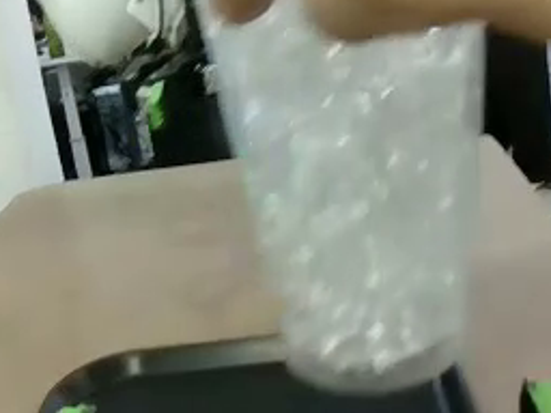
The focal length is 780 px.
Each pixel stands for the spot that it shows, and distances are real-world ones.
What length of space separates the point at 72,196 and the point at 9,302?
0.857 feet

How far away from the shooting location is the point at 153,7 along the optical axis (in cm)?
65.5

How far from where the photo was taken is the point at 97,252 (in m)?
0.71

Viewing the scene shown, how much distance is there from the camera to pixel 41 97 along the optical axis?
2069 millimetres

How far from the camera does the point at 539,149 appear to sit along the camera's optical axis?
301.9cm

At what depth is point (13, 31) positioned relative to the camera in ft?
6.20

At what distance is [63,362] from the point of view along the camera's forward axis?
53.6cm

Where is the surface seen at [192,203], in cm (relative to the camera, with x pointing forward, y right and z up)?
(80.7, -8.5, 0.3)

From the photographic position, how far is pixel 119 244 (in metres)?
0.73

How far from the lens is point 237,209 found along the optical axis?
30.19 inches

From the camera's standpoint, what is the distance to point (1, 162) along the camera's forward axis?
1876mm

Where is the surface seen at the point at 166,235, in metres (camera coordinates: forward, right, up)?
(0.733, -0.102, -0.028)

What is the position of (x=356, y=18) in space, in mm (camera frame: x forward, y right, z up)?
(131, 14, 32)
